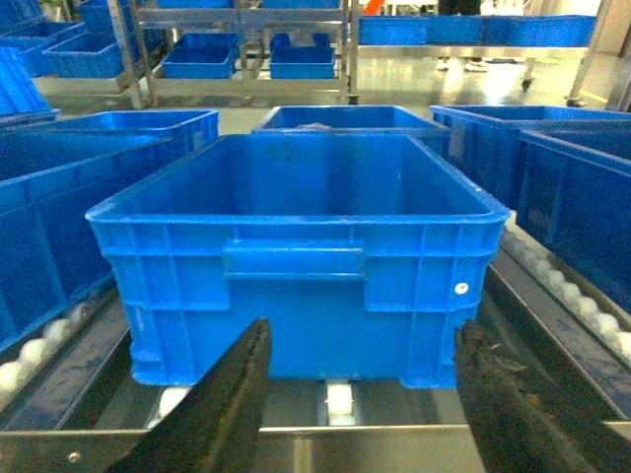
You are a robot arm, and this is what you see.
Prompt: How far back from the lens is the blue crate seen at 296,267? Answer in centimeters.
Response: about 28.1 cm

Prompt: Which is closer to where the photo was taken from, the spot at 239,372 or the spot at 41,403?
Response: the spot at 239,372

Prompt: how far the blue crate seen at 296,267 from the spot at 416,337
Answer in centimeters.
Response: about 12.1 cm

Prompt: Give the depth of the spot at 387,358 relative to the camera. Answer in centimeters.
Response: about 33.5 cm

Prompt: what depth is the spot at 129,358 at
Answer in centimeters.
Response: about 38.5 cm

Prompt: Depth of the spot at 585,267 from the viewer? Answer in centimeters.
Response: about 55.0 cm

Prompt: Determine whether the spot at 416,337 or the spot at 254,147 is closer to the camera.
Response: the spot at 416,337

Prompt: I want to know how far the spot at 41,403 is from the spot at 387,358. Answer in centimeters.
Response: about 28.2 cm

